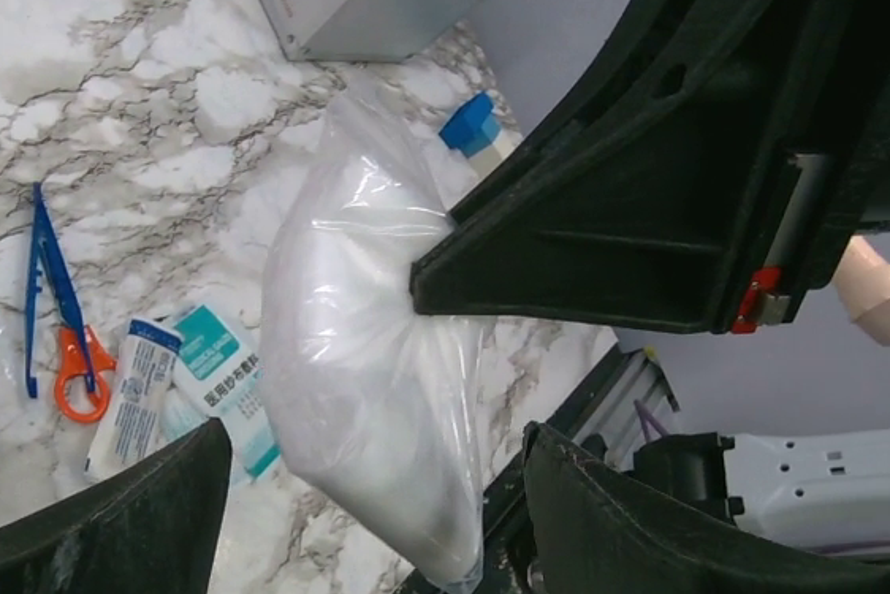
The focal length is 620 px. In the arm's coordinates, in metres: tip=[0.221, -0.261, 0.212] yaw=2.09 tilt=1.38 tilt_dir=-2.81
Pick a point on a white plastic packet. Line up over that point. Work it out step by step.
White plastic packet: pixel (368, 385)
Going straight down, the gripper lands at: (372, 438)
Offset right in the picture ≈ -0.013 m
Offset up in the picture ≈ 0.006 m
Picture right, in the arm's axes = (cos(yaw), sin(yaw)) = (cos(2.09), sin(2.09)) = (-0.496, 0.868)
Picture up, in the arm's axes = (-sin(yaw), cos(yaw)) = (-0.868, -0.496)
Move = offset right × picture right + offset up × picture up = -0.013 × (-0.496, 0.868) + 0.006 × (-0.868, -0.496) = (0.001, -0.014) m
Goal = tip + move = (0.221, -0.261) + (0.001, -0.014) = (0.222, -0.275) m
Distance to move = √(0.001² + (-0.014)²) = 0.014 m
Lined up already (within 0.02 m)? 0.014 < 0.02, so yes
